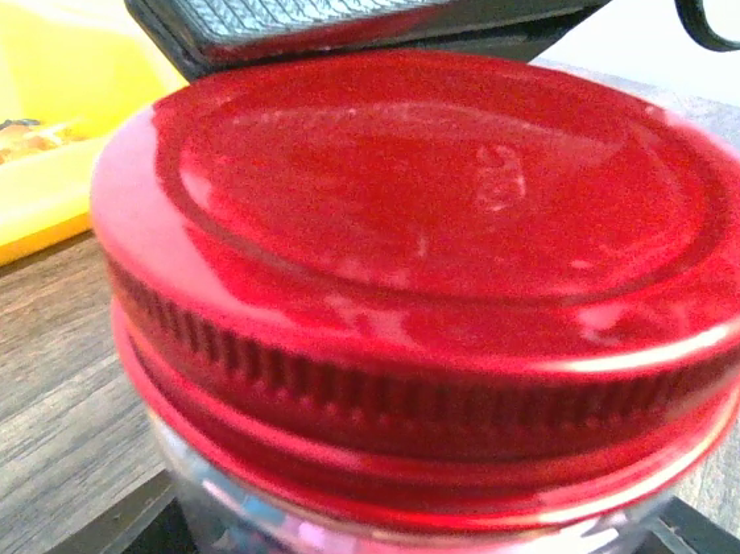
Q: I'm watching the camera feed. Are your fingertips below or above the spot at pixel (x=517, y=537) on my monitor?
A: Above.
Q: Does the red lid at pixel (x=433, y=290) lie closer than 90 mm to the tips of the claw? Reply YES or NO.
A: YES.
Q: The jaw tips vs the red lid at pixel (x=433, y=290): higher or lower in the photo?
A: Lower.
